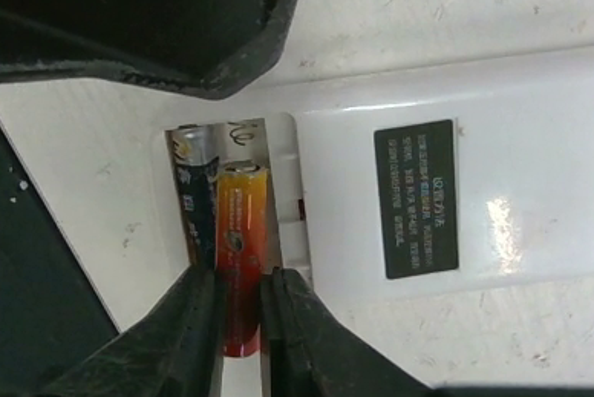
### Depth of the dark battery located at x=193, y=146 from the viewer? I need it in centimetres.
Around 14.6 cm.

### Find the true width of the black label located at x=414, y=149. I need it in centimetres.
About 1.7 cm.

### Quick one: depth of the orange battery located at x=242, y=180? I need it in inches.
5.3 in, roughly.

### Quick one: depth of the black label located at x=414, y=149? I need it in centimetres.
Maybe 14.3 cm.

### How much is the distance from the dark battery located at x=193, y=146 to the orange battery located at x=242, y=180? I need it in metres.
I'd say 0.017 m.

